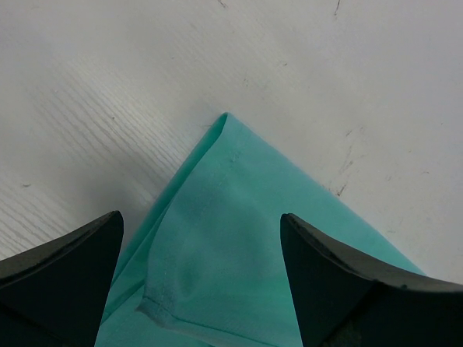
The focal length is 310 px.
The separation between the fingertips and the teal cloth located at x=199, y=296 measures 0.07 m.
